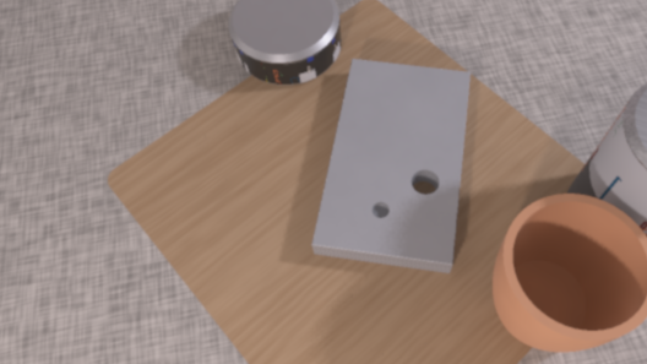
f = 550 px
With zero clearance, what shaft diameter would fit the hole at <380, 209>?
0.012m
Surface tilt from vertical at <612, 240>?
3 degrees
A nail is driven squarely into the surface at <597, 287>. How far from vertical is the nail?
78 degrees
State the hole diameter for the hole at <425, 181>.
0.019m
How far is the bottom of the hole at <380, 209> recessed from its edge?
0.006m
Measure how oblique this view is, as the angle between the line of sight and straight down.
28 degrees
